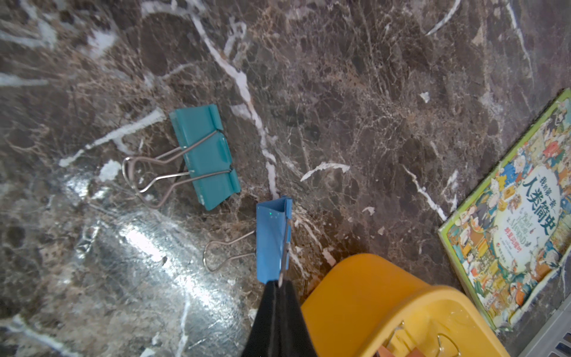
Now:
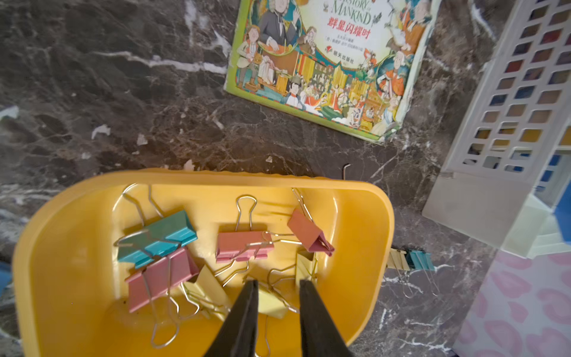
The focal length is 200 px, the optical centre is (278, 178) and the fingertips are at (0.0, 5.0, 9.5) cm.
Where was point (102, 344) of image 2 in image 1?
out of view
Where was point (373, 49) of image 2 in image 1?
[518, 262]
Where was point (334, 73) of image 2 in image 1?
[493, 262]
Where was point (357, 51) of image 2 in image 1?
[510, 257]
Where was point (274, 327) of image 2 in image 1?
out of view
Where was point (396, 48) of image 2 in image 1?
[528, 270]
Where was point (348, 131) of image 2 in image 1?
[481, 309]
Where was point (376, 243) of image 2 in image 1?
out of view
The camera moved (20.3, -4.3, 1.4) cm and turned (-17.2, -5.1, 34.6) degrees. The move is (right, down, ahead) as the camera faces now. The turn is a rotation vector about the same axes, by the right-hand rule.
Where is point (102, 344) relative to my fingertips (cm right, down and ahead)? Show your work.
In image 1: out of view, so can't triangulate
Depth by eye: about 15.0 cm
Right of the camera: about -13.3 cm
Down from the camera: about 11.8 cm
From the fingertips = (right, down, depth) - fingertips = (-13.3, 11.8, 15.0) - (0.0, 5.0, 9.5) = (-13.3, 6.8, 5.5) cm
Between the fingers? no
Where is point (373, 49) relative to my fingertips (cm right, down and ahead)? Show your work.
In image 1: (518, 262)
Lens distortion: small
Corrected for the turn = (518, 262) rotated by (17.2, 5.1, -34.6) degrees = (563, 31)
Parallax in x = 563 - 373 = 190 px
Pixels from centre = 563 - 278 = 285 px
Depth = (focal length * move right - pixels from centre * move ahead) / parallax = (200 * 20.3 - 285 * 1.4) / 190 = (4060 - 399) / 190 = 3661 / 190 = 19.3 cm
Right of the camera: about 9.2 cm
Down from the camera: about -11.6 cm
From the fingertips = (right, down, depth) - fingertips = (9.2, -11.6, 19.3) - (0.0, 5.0, 9.5) = (9.2, -16.6, 9.8) cm
Between the fingers? no
